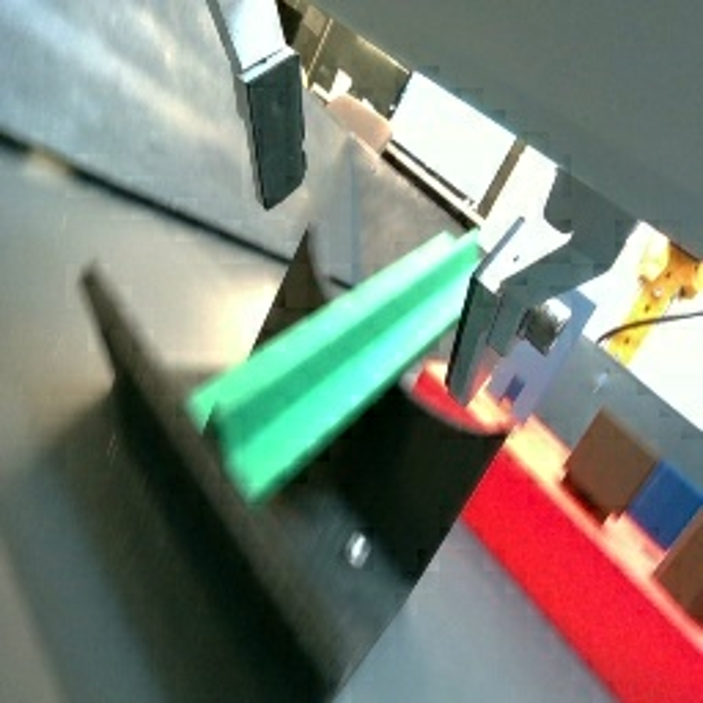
> How far does the camera sit from the point at [424, 374]?
(A) 55 centimeters
(B) 10 centimeters
(C) 31 centimeters
(D) 17 centimeters
(C)
> checking depth order, the point at [300, 550] or the point at [361, 215] nearer the camera?
(A) the point at [300, 550]
(B) the point at [361, 215]
(A)
> If I drew a straight line from the point at [75, 660] to the point at [300, 550], how long would it be?
(A) 8 centimeters
(B) 5 centimeters
(A)
